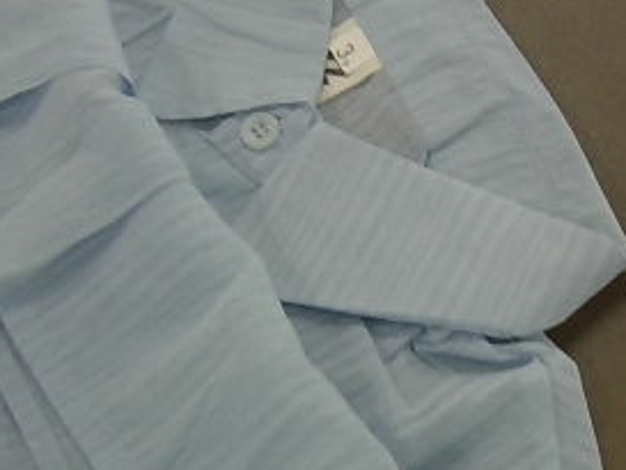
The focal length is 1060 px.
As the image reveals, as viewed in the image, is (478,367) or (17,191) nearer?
(478,367)

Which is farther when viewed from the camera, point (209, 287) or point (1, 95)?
point (1, 95)

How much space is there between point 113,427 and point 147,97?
0.115 meters

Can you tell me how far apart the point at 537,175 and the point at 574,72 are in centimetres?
4.1

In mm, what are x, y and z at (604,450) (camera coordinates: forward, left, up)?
(265, -75, -56)

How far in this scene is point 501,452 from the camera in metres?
0.267

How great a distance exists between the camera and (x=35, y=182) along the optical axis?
337 mm

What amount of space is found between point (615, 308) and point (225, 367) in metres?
0.108

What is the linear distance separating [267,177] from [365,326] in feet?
0.199

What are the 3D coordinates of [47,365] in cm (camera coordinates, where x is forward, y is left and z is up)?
(30.4, 7.4, -3.7)

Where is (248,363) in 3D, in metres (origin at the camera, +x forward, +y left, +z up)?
(0.289, 0.017, -0.035)

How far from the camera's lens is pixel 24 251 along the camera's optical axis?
1.055ft

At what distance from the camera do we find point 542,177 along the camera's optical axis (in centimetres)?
31.1

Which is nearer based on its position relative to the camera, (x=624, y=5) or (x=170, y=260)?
(x=170, y=260)

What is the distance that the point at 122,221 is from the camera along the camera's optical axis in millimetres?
321

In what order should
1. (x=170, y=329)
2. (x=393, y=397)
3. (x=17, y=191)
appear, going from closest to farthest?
1. (x=393, y=397)
2. (x=170, y=329)
3. (x=17, y=191)

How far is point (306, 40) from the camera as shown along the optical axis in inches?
14.02

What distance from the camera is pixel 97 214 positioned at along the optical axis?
0.323 m

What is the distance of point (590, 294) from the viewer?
28.6 centimetres

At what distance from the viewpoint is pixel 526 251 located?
0.965ft

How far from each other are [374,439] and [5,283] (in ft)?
0.391

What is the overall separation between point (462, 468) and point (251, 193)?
11.0 cm

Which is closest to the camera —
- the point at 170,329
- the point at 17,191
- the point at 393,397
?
the point at 393,397
